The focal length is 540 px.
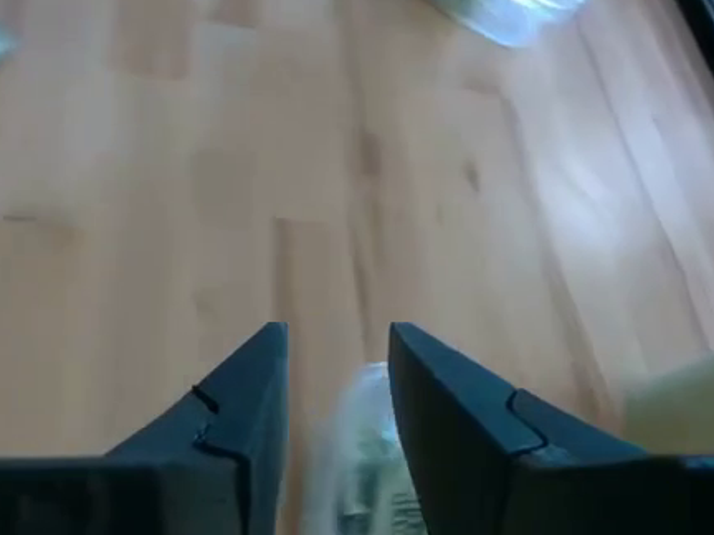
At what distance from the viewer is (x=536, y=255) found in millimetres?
327

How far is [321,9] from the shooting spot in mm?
344

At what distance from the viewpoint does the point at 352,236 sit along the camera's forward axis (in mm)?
282

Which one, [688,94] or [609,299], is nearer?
[609,299]

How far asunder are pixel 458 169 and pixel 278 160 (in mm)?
113

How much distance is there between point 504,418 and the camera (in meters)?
0.072

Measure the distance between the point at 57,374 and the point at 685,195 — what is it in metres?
0.415

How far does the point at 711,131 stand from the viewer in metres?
0.454

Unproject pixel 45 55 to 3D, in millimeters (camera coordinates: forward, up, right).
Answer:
(254, 107, -157)

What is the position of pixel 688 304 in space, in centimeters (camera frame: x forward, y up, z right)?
(35.9, -2.3, 20.6)

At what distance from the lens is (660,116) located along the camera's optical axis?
43.7 centimetres

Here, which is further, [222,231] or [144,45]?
[144,45]

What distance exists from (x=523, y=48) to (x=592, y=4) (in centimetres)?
11.7

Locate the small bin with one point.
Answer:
(367,459)

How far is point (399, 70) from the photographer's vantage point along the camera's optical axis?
0.348m

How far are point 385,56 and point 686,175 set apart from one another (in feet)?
0.792

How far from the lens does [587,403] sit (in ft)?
0.976

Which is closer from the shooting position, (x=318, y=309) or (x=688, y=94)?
(x=318, y=309)
